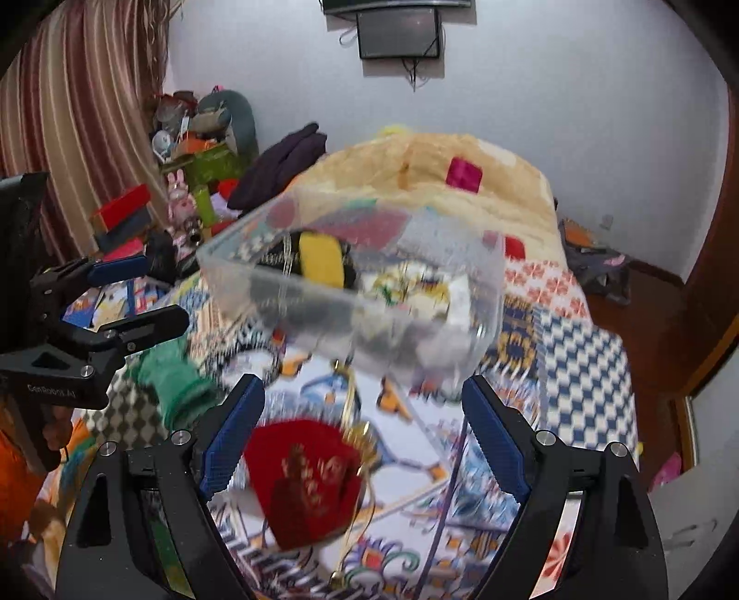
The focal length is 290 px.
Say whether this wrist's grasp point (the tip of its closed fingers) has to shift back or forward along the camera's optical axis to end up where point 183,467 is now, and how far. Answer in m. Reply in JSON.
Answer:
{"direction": "back", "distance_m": 0.073}

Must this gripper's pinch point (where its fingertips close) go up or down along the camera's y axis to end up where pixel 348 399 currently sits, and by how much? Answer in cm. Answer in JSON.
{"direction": "down", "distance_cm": 3.5}

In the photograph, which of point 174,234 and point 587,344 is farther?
point 174,234

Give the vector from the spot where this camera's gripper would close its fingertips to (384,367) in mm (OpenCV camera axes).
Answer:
(17, 12, 93)

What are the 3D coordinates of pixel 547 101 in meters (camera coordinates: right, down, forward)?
(0.900, -0.989, 0.888)

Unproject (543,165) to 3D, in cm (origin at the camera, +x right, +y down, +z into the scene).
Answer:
(94.7, -72.7, 112.7)

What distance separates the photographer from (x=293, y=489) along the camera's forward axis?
0.127m

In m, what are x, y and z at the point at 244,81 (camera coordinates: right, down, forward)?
(-0.732, -1.414, 1.265)

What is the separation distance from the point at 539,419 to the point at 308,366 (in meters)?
0.201

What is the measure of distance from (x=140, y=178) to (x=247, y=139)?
2.453 ft

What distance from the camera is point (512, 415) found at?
0.079 metres

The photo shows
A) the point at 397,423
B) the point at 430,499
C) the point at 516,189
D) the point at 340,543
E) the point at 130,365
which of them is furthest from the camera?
the point at 516,189

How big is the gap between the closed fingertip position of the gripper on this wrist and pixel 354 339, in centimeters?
8.4

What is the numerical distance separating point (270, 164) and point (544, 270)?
81.1 centimetres

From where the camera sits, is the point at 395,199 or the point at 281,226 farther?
the point at 395,199

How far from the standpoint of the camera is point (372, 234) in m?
0.355

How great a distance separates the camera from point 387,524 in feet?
0.462

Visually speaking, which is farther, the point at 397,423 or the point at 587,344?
the point at 587,344

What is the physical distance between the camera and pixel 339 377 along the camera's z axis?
0.225 m

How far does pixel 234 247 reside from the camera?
0.867 ft

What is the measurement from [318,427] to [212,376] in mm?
124

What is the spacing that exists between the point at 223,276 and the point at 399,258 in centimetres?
21.2

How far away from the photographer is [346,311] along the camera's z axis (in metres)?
0.192

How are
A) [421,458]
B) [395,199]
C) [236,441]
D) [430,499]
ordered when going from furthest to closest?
[395,199]
[421,458]
[430,499]
[236,441]

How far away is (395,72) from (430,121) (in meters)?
0.323

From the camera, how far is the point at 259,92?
130.9cm

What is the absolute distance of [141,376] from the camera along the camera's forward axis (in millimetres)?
189
